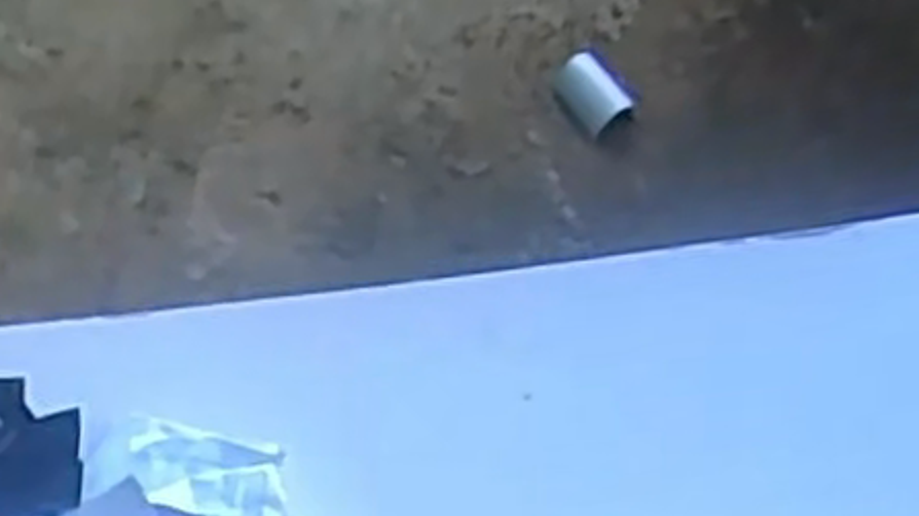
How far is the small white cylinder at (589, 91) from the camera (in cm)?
154.4
